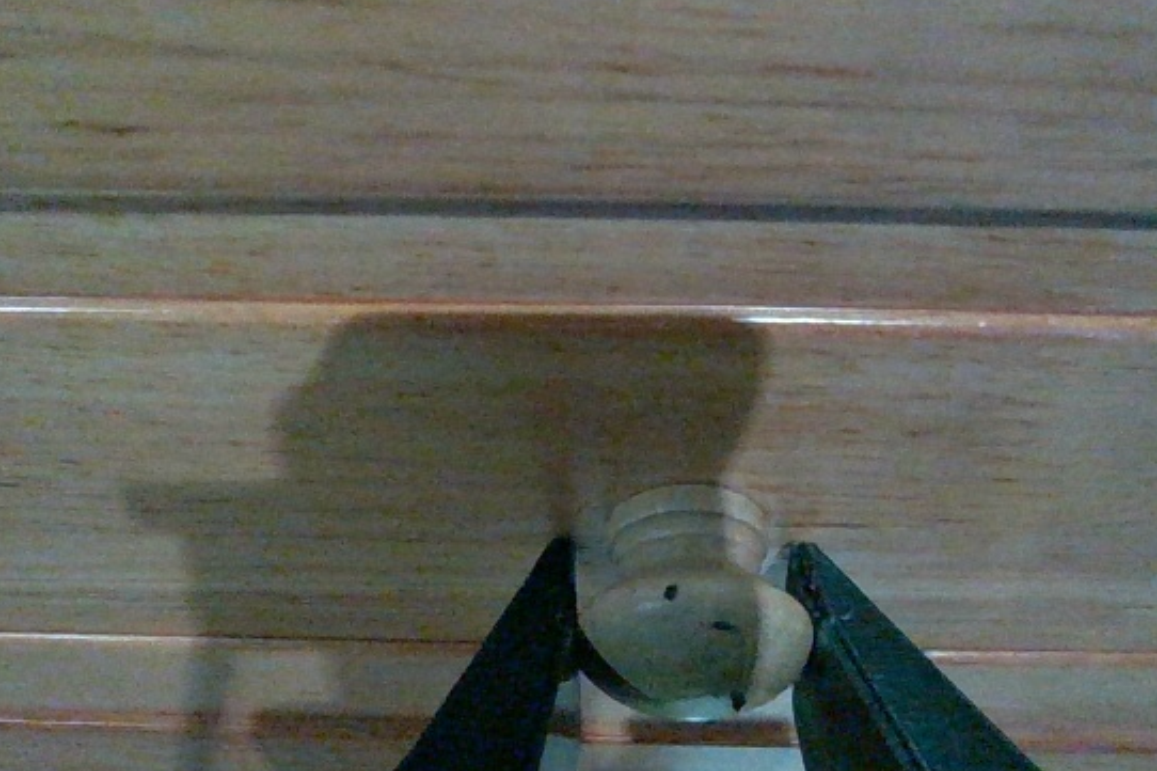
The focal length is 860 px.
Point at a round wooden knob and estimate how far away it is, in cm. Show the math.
Pixel: (690, 620)
Endpoints: (686, 486), (700, 716)
Span in pixels = √((700 − 686)² + (716 − 486)²) = 230 px
Real span ≈ 2.2 cm
Distance = focal length × real span ÷ span in pixels = 860 × 2.2 ÷ 230 = 8.2 cm
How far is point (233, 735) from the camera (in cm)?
15.0
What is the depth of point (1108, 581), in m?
0.10
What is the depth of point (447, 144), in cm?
6.2
